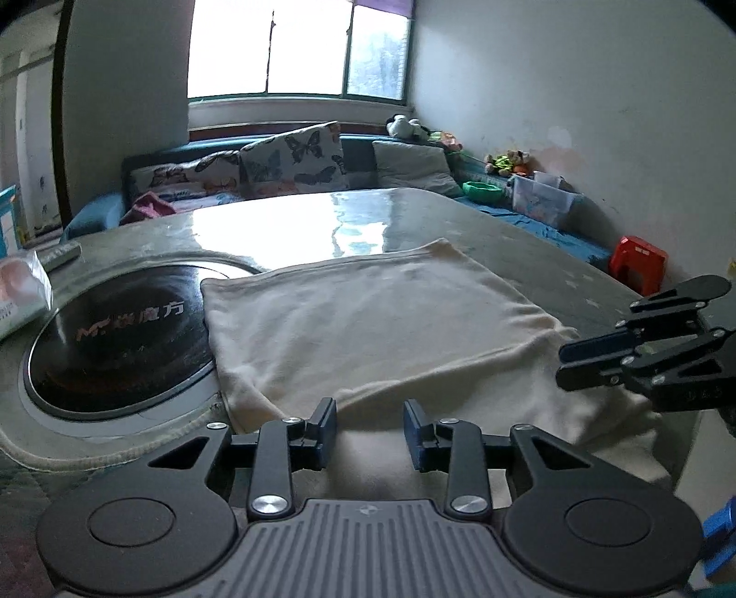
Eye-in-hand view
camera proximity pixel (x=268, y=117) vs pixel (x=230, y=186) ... pixel (x=230, y=186)
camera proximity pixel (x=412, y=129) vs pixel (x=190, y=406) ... pixel (x=190, y=406)
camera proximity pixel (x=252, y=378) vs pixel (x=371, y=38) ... pixel (x=252, y=378)
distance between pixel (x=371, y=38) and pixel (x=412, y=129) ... 1.2 m
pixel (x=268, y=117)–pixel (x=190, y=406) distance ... 2.7 m
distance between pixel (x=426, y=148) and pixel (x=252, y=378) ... 2.4 m
